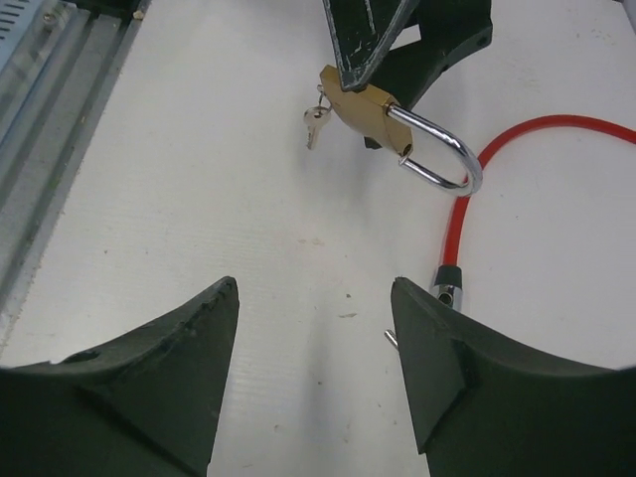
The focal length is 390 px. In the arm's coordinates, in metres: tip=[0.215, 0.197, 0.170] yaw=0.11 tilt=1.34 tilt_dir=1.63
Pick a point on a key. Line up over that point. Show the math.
Key: at (316, 116)
Where the gripper would land: (270, 355)
Error right in the picture ≈ 0.012 m
Error up in the picture ≈ 0.146 m
Picture right, in the arm's axes = (cos(yaw), sin(yaw)) = (cos(0.11), sin(0.11)) = (0.994, 0.110)
Picture up, in the arm's axes = (-sin(yaw), cos(yaw)) = (-0.110, 0.994)
Move = error right * picture right + error up * picture up = 0.012 * (0.994, 0.110) + 0.146 * (-0.110, 0.994) = (-0.004, 0.146) m
Target = tip + move = (0.215, 0.197) + (-0.004, 0.146) = (0.211, 0.343) m
Length of the move = sqrt((-0.004)^2 + 0.146^2) = 0.146 m
Lined up already (within 0.02 m)? 0.146 >= 0.02, so no
